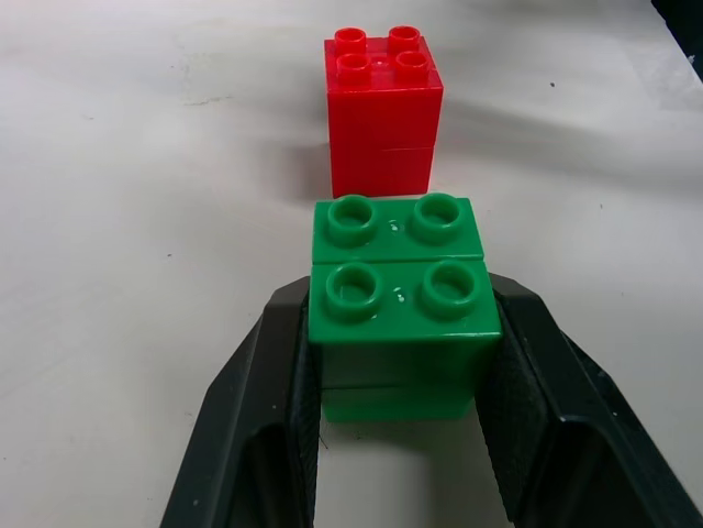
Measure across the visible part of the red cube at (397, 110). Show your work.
Actual size ≈ 3.0 cm
Opposite edges: (327, 114), (440, 108)
Size in pixels = √((440 - 327)² + (114 - 108)²) = 113 px
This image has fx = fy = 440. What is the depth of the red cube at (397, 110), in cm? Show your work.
Distance = focal length · actual size / size in pixels = 440 · 3.0 / 113 = 11.7 cm
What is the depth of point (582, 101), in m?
0.17
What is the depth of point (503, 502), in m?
0.08
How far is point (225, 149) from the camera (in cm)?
15.0
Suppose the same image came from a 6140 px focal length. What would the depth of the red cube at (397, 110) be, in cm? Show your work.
Distance = focal length · actual size / size in pixels = 6140 · 3.0 / 113 = 163.0 cm
